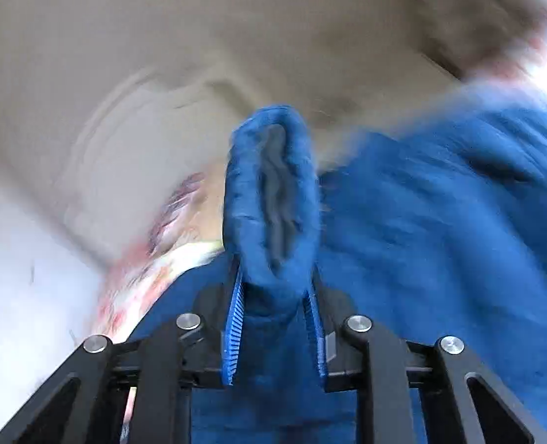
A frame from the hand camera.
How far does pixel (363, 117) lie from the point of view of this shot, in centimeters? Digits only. 83.6
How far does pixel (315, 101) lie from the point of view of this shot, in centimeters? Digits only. 104.2
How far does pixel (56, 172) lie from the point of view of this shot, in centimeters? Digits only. 152.3
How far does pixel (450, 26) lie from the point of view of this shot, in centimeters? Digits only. 54.0
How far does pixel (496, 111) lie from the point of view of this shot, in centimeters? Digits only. 21.4
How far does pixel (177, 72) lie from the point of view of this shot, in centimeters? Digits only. 104.1
